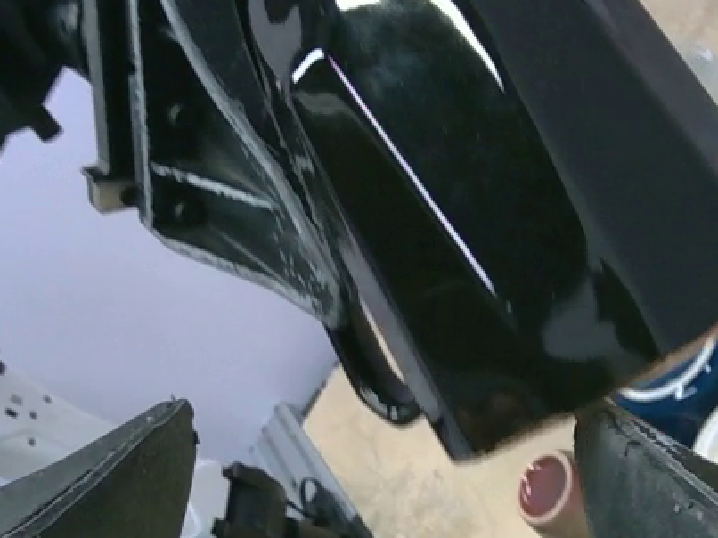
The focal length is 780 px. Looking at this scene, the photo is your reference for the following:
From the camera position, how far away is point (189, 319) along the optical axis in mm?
870

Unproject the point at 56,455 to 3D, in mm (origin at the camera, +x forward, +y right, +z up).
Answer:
(526, -206, -127)

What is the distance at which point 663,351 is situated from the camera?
0.404ft

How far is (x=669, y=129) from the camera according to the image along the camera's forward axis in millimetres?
126

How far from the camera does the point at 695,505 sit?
0.288 ft

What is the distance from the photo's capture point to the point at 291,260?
0.214 meters

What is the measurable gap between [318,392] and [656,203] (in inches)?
32.74

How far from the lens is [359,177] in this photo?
14.4 centimetres

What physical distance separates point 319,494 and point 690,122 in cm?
67.4

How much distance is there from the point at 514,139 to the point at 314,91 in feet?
0.130

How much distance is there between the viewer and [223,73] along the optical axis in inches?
8.22

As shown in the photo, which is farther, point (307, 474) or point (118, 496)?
point (307, 474)

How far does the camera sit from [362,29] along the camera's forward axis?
0.461 ft

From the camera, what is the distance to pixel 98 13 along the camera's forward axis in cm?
22.5

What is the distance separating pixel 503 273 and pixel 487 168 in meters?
0.018

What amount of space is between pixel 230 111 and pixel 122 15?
1.94 inches

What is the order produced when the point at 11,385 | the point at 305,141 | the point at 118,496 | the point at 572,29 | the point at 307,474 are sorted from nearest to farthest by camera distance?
the point at 118,496
the point at 572,29
the point at 305,141
the point at 11,385
the point at 307,474

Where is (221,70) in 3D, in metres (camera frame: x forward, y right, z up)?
(0.209, -0.036, 0.052)

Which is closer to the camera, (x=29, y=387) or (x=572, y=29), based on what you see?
(x=572, y=29)

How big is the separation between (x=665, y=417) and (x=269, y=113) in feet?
0.879

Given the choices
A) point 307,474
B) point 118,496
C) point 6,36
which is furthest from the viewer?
point 307,474

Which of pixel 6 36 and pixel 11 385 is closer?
pixel 6 36

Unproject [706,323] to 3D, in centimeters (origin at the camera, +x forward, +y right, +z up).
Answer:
(12.1, 5.6, -0.9)
